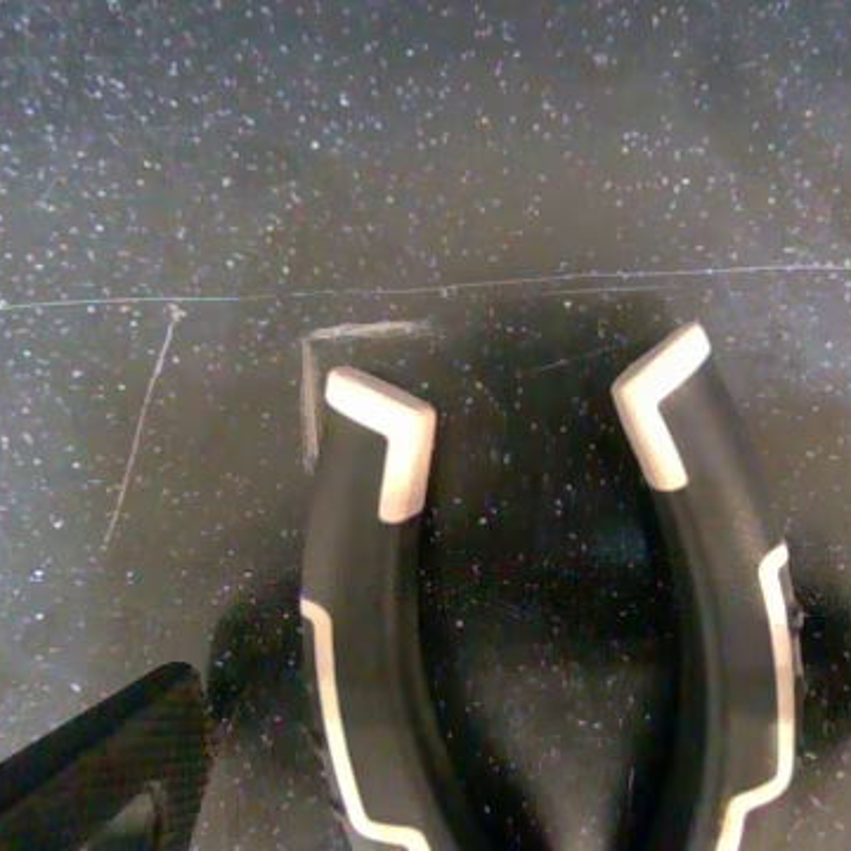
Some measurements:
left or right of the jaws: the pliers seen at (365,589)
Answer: Left.
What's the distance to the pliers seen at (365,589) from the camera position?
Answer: Roughly 85 millimeters.
